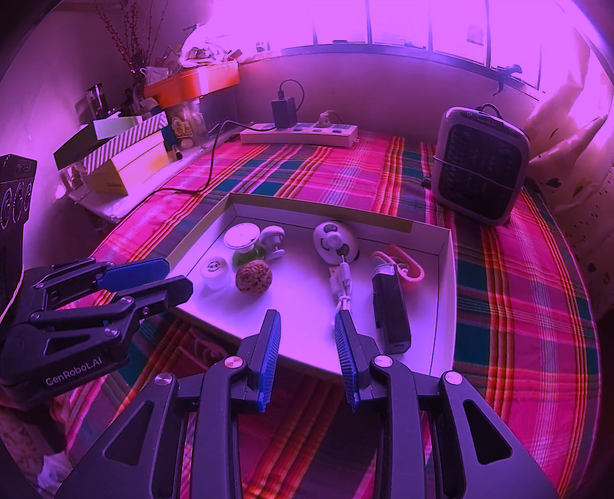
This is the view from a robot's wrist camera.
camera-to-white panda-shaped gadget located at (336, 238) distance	20.3 cm
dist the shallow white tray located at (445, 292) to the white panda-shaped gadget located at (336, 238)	10.4 cm
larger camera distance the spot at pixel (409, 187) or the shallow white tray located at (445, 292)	the spot at pixel (409, 187)
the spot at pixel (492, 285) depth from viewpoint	18.1 cm
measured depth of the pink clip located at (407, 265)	19.0 cm
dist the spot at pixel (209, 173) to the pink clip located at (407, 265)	36.8 cm
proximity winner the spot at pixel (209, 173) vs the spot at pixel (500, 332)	the spot at pixel (500, 332)
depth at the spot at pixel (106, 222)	37.0 cm
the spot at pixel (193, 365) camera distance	16.1 cm
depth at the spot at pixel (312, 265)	21.8 cm
